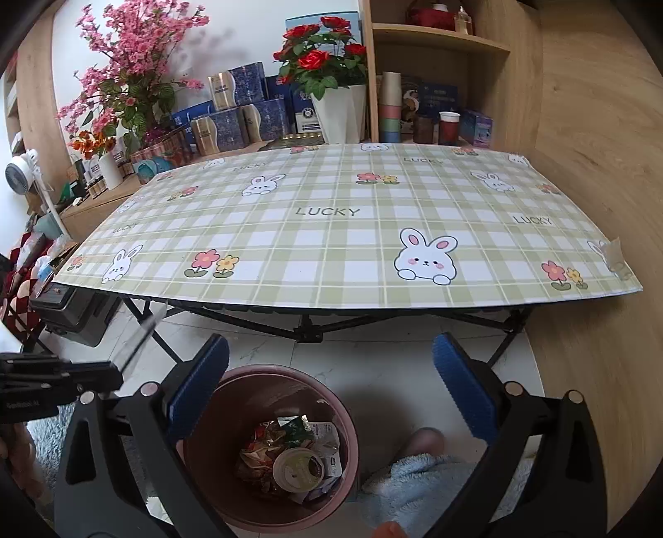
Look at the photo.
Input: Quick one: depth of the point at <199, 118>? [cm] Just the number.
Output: 79.3
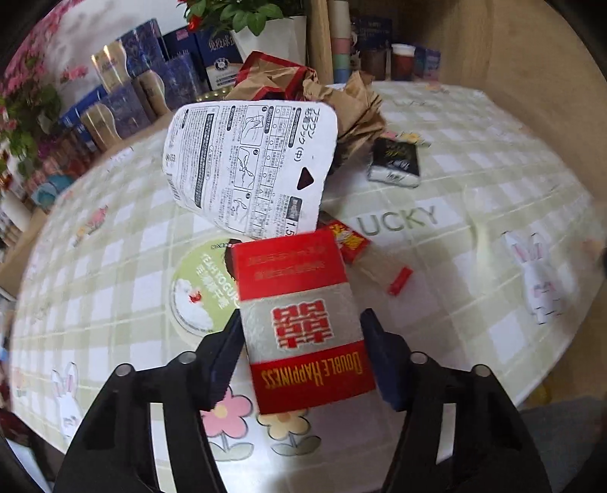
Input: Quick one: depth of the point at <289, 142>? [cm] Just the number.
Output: 14.8
